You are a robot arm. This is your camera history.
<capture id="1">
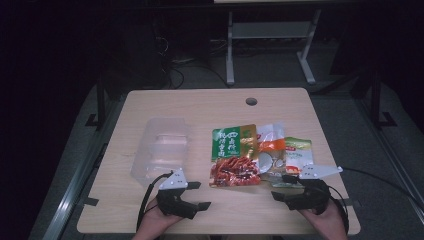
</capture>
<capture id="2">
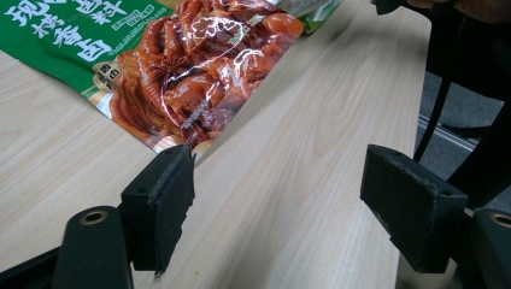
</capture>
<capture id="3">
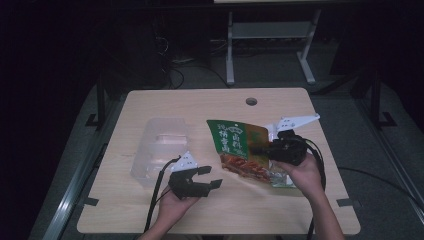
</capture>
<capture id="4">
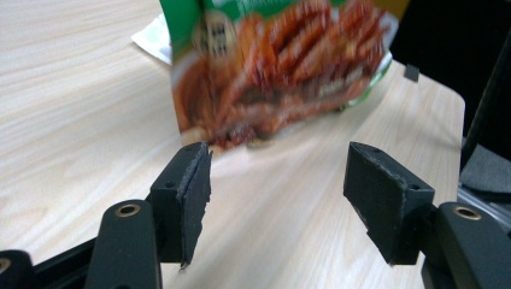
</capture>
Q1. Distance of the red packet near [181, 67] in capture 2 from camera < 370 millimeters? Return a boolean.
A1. true

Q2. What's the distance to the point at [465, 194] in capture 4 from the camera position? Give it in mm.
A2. approximately 1144 millimeters

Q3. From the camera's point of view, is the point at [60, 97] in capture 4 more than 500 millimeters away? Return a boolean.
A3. false

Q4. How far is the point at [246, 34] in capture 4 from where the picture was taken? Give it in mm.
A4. approximately 143 millimeters

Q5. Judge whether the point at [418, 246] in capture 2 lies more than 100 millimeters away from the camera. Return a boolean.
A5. false

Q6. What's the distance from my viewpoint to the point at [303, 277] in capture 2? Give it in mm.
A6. approximately 141 millimeters

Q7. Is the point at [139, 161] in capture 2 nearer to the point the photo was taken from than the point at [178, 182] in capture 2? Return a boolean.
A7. false

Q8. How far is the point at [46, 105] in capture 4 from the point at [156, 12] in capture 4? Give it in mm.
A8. approximately 198 millimeters

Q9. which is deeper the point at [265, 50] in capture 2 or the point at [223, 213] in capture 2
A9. the point at [265, 50] in capture 2

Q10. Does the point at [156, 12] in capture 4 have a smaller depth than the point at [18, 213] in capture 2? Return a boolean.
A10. false

